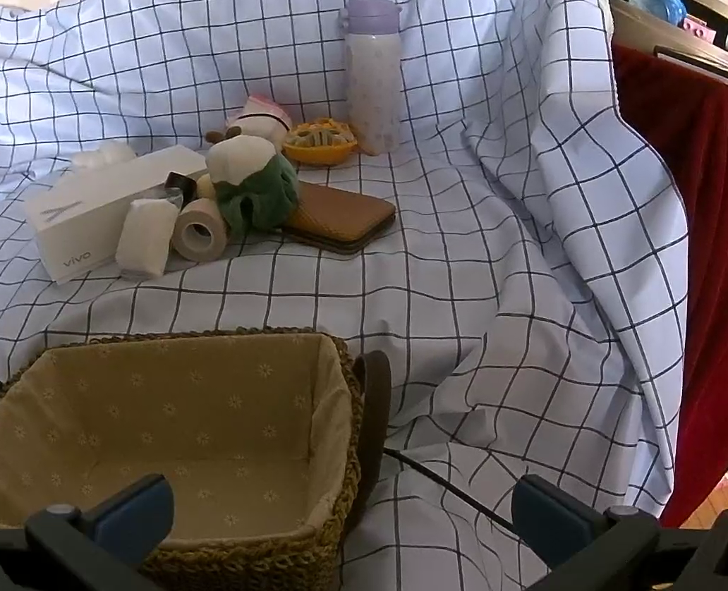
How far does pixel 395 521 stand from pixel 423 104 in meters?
0.516

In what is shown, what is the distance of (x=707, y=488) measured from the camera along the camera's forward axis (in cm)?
43.5

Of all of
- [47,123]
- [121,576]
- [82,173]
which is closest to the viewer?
[121,576]

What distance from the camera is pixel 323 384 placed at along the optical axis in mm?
328

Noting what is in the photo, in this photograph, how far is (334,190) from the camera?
1.587ft

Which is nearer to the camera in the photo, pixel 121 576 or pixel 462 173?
pixel 121 576

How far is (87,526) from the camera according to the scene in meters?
0.083

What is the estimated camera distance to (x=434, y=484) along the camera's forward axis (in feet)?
1.059

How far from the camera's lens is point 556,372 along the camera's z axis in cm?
35.8

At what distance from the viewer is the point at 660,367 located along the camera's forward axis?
1.055ft

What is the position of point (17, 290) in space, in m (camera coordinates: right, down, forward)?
(-0.310, -0.013, 0.401)

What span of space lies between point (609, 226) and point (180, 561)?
0.339 meters

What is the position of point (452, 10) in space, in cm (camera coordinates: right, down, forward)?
(11.0, -35.4, 57.8)

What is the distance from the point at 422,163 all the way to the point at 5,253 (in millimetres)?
450

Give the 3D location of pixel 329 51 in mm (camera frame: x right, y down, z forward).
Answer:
(-42, -310, 614)

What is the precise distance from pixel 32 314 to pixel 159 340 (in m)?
0.131

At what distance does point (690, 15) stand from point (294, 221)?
46.7cm

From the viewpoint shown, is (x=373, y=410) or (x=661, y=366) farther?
(x=661, y=366)

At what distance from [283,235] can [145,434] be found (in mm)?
199

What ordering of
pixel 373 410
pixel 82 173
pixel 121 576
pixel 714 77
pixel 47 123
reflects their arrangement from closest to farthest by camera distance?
1. pixel 121 576
2. pixel 373 410
3. pixel 714 77
4. pixel 82 173
5. pixel 47 123

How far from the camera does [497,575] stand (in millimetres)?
261

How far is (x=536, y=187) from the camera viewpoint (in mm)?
459

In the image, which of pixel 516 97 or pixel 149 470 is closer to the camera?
pixel 149 470
